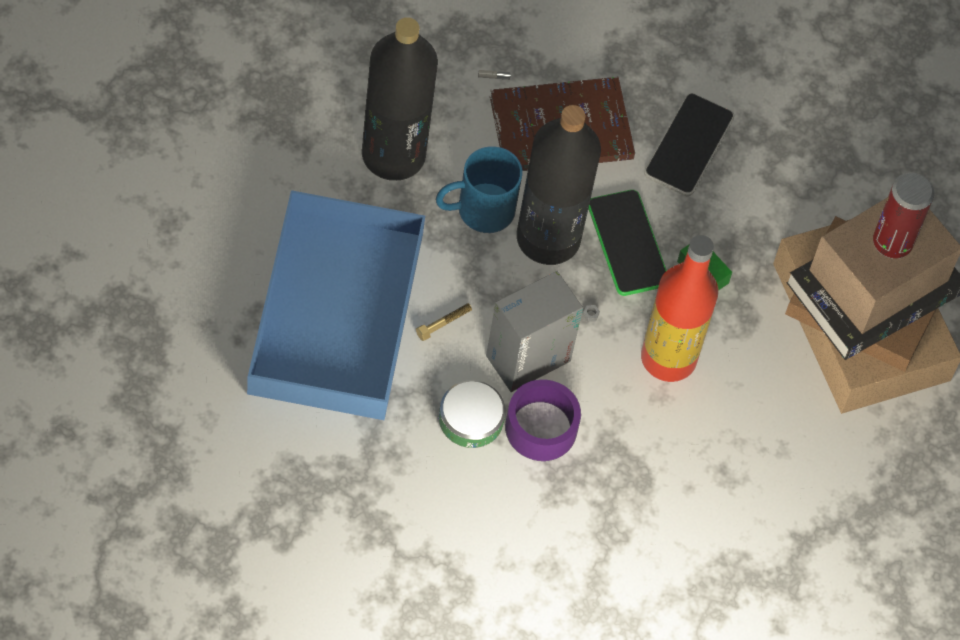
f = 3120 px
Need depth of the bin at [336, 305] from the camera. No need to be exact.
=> 14 feet
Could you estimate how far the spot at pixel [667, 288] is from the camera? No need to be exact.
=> 13 feet
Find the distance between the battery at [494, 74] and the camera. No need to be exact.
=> 14 feet
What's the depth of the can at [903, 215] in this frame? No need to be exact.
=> 13 feet
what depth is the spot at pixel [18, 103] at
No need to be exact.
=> 14 feet
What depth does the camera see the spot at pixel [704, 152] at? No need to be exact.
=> 14 feet
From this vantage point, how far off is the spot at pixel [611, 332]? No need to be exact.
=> 14 feet
